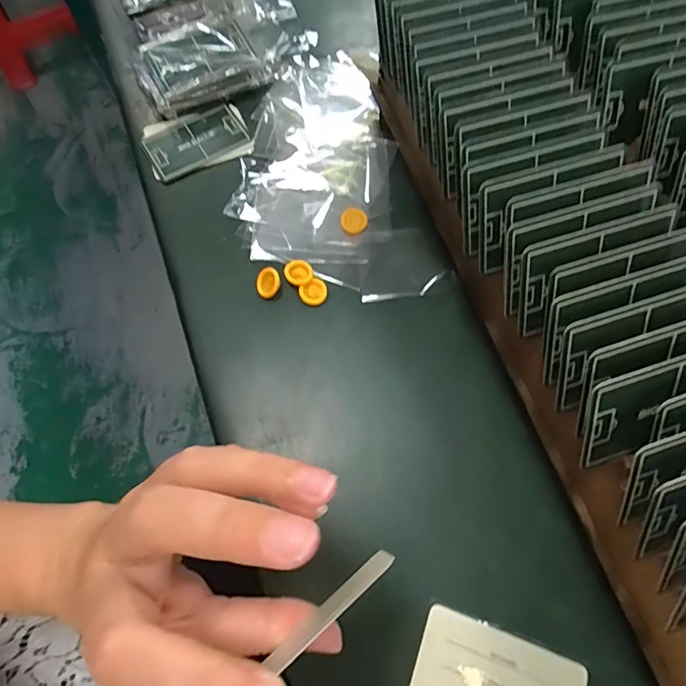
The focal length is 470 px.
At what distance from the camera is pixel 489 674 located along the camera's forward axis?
9.63 inches

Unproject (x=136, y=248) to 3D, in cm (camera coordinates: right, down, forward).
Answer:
(-56.0, -25.7, 126.2)

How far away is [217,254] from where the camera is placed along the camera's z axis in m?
0.36

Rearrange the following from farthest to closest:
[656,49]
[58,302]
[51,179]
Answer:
[51,179], [58,302], [656,49]

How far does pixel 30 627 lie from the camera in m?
0.33

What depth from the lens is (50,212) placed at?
1.35 m

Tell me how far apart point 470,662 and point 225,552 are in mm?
199

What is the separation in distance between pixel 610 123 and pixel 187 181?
31.0cm

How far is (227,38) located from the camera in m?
0.40

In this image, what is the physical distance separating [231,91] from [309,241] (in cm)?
17.0

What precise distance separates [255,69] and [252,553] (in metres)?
0.42

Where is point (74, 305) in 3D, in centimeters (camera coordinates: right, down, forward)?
(-69.9, -9.9, 121.3)

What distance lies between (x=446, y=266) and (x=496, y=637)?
9.15 inches

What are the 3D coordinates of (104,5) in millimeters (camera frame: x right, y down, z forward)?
(-230, -325, 450)

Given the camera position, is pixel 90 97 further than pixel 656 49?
Yes

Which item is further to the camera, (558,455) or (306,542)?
(558,455)

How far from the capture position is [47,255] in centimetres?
128.3

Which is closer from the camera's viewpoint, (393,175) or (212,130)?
(393,175)

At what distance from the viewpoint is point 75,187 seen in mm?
1377

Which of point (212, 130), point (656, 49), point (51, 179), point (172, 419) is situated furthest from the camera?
point (51, 179)

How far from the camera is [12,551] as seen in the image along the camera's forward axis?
0.22m

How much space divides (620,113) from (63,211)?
4.794ft

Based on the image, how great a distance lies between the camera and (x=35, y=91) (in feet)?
5.31
